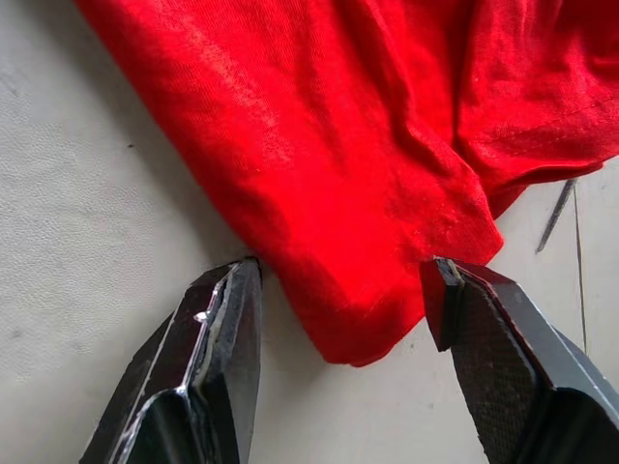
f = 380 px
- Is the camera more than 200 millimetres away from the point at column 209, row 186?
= No
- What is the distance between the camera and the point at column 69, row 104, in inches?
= 3.1
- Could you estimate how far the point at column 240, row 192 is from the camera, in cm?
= 8.9
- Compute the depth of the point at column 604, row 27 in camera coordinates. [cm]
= 14.5
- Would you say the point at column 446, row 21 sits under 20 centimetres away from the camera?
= Yes
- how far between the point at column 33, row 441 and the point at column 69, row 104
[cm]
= 7.5
